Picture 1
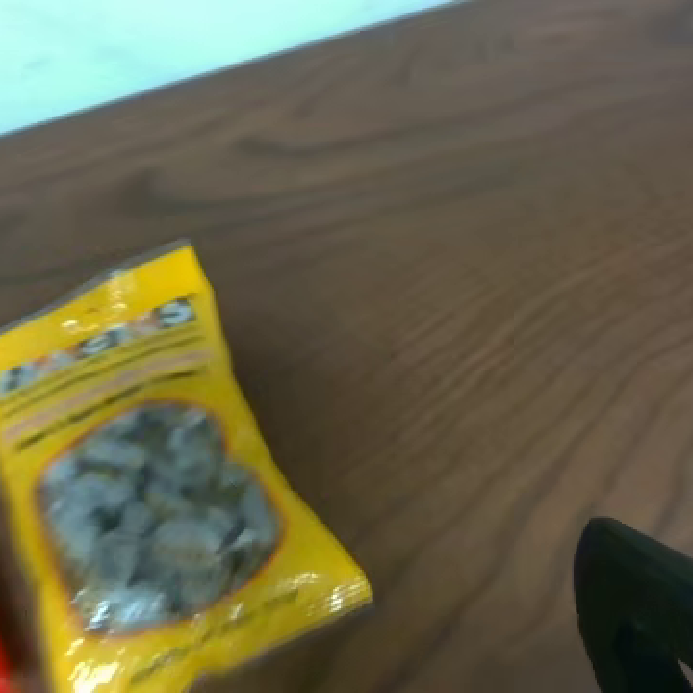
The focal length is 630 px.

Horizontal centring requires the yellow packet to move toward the right.
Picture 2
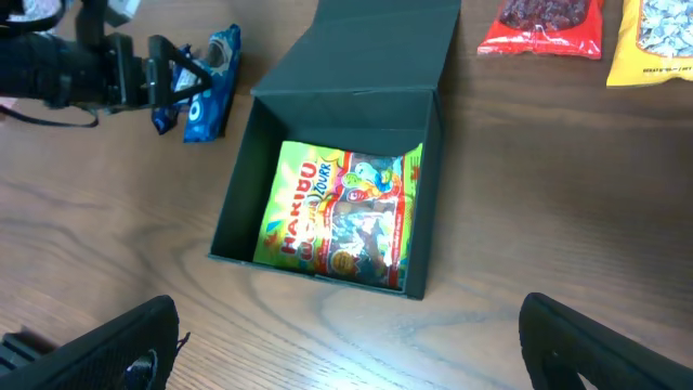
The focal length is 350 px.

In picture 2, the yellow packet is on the right.
